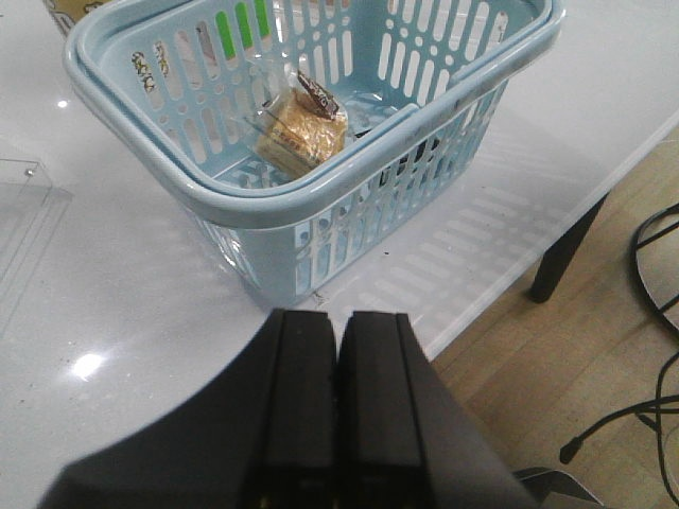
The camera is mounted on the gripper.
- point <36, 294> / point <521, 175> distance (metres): 0.462
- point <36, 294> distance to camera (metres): 0.448
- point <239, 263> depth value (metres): 0.422
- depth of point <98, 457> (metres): 0.065
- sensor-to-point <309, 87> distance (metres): 0.467
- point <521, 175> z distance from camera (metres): 0.526
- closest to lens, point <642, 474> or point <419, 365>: point <419, 365>
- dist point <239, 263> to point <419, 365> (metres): 0.341
